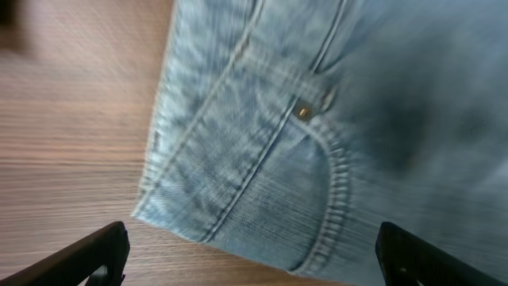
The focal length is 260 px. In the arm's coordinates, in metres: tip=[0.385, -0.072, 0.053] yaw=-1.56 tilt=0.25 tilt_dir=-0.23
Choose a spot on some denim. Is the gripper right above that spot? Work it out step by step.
Denim: at (275, 183)
Spot straight below the gripper: (246, 178)
Gap right in the picture ≈ 0.018 m
Gap up in the picture ≈ -0.004 m
Picture right, in the arm's axes = (cos(yaw), sin(yaw)) = (cos(-1.56), sin(-1.56)) = (0.011, -1.000)
Picture up, in the arm's axes = (-sin(yaw), cos(yaw)) = (1.000, 0.011)
Move = gap right × picture right + gap up × picture up = 0.018 × (0.011, -1.000) + (-0.004) × (1.000, 0.011) = (-0.004, -0.018) m
Target = tip + move = (0.385, -0.072) + (-0.004, -0.018) = (0.381, -0.090) m
Distance to move = √((-0.004)² + (-0.018)²) = 0.018 m
Lined up (within 0.02 m)? 0.018 < 0.02, so yes
